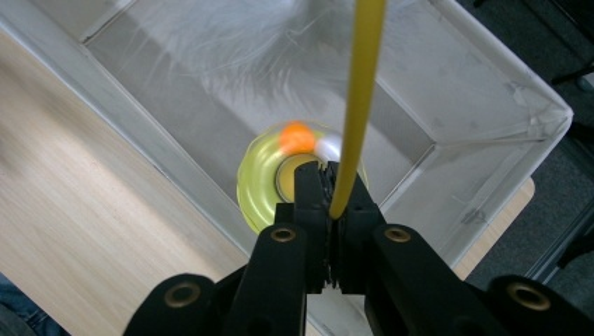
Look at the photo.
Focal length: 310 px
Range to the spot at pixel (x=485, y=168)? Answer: 309 millimeters
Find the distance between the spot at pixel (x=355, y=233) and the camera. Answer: 81 millimeters
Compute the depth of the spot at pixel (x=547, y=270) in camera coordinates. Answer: 1163 millimeters
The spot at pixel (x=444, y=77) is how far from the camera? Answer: 348 millimeters
